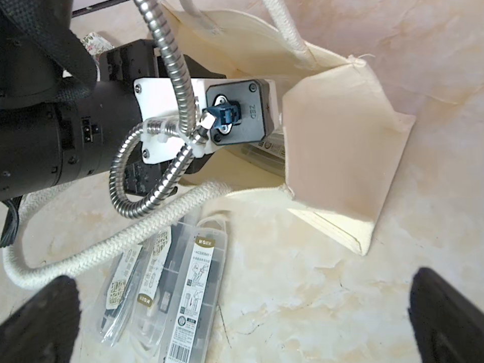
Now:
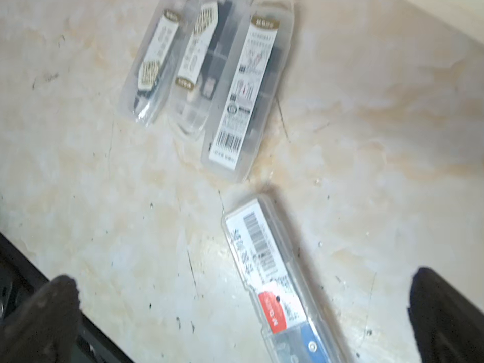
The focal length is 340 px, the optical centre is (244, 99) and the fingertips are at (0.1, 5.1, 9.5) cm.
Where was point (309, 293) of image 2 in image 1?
out of view
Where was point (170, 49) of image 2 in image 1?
[134, 269]
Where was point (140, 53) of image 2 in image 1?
[110, 273]
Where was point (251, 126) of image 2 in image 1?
[197, 336]
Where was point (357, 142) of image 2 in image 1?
[281, 340]
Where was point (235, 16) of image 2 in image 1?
[184, 236]
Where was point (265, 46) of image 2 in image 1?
[206, 261]
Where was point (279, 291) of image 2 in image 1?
out of view
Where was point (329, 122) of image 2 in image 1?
[259, 324]
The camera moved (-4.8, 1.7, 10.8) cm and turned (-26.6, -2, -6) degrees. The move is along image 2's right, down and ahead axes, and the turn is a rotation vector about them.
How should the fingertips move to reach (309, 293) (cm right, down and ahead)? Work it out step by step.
In image 1: out of view, so can't triangulate
Depth ≈ 22.4 cm
Right of the camera ≈ 4.3 cm
Down from the camera ≈ 11.9 cm
From the fingertips = (right, down, depth) - fingertips = (4.3, 11.9, 22.4) - (0.1, 5.1, 9.5) = (4.2, 6.8, 12.9) cm
Between the fingers? no
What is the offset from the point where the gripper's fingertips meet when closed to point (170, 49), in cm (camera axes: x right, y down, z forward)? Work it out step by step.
In image 1: (134, 269)
Lens distortion: small, but non-square pixels can throw off triangulation
Depth ≈ 30.3 cm
Right of the camera ≈ -6.6 cm
Down from the camera ≈ -4.2 cm
From the fingertips = (right, down, depth) - fingertips = (-6.6, -4.2, 30.3) - (0.1, 5.1, 9.5) = (-6.7, -9.3, 20.8) cm
Between the fingers? no
